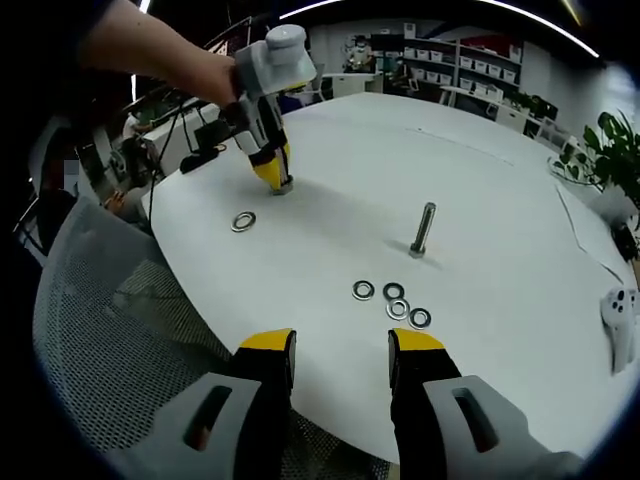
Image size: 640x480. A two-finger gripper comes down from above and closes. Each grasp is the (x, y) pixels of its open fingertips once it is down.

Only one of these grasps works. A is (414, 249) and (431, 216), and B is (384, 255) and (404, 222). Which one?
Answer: A

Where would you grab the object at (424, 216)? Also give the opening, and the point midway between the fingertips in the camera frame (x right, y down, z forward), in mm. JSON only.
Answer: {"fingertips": [[402, 226], [443, 236]], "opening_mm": 41, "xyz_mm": [83, -7, 181]}

